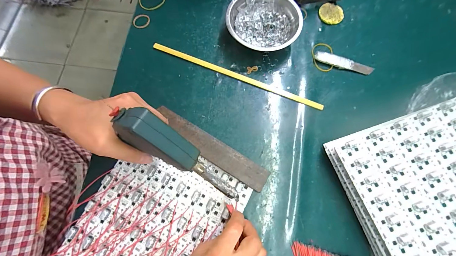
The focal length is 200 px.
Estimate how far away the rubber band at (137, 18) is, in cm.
38.0
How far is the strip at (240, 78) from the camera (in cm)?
35.6
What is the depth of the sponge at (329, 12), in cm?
39.1
